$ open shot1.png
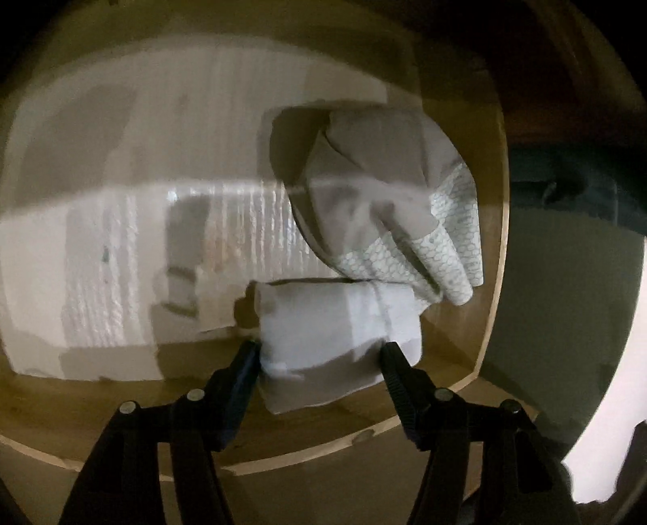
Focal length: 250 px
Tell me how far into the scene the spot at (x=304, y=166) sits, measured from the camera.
116 millimeters

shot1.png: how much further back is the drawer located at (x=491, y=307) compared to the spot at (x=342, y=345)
25 millimeters

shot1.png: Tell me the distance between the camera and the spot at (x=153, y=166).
90 millimeters

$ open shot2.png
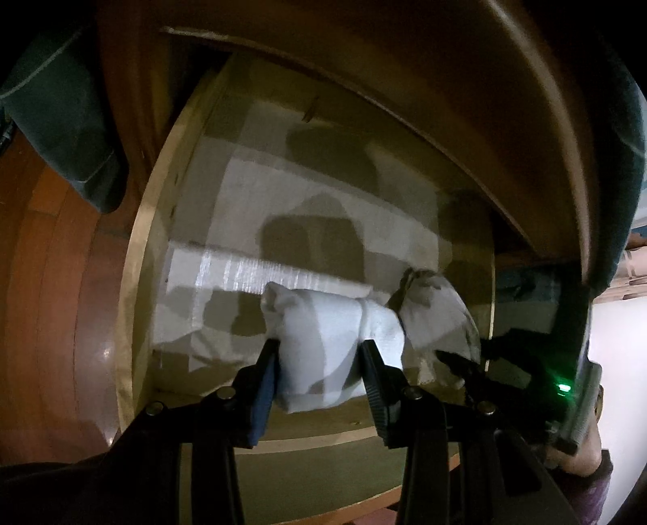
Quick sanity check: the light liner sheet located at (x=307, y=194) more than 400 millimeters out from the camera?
no

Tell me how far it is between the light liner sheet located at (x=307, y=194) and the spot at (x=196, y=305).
133 millimeters

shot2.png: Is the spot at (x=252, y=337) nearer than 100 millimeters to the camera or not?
no

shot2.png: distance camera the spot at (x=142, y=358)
111 millimeters

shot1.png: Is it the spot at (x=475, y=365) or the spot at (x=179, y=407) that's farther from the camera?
the spot at (x=475, y=365)

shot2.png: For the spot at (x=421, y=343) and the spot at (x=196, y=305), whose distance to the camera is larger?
the spot at (x=421, y=343)

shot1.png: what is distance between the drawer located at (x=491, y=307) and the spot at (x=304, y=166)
140 millimeters

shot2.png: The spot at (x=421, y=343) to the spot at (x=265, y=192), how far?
201 millimeters

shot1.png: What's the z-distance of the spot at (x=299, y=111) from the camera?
112 millimeters

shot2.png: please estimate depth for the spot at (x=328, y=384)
110 millimeters

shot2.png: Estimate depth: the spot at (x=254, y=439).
67 millimeters

